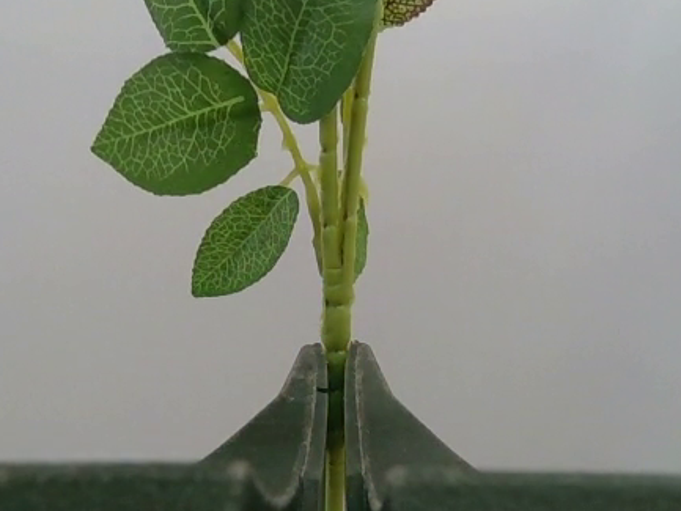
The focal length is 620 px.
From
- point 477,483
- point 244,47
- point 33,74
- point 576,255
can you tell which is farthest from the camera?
point 576,255

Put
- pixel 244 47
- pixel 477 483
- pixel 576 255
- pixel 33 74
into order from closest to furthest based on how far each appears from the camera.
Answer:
pixel 477 483
pixel 244 47
pixel 33 74
pixel 576 255

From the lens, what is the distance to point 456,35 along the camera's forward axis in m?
0.534

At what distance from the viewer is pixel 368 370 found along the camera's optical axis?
0.402ft

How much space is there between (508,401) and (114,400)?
0.358 metres

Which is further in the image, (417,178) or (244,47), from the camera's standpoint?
(417,178)

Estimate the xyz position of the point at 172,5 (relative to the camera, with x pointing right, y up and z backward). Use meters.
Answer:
(-0.035, 0.052, -0.130)

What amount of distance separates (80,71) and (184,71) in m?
0.429

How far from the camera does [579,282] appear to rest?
56.7cm

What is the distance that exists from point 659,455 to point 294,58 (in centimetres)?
61.5

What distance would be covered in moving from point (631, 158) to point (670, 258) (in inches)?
4.03

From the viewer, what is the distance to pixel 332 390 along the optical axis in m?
0.114

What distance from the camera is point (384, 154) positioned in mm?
541

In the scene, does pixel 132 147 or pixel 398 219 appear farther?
pixel 398 219

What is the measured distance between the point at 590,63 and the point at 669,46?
0.246 ft

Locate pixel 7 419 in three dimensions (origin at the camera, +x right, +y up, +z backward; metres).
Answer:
(-0.287, -0.141, -0.524)

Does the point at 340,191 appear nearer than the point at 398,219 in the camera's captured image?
Yes

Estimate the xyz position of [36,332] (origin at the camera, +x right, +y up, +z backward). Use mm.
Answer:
(-259, -66, -523)

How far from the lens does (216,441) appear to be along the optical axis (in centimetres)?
54.9

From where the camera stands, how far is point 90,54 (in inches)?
20.05

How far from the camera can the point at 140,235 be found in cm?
52.7

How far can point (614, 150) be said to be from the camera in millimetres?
556

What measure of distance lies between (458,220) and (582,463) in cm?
26.6
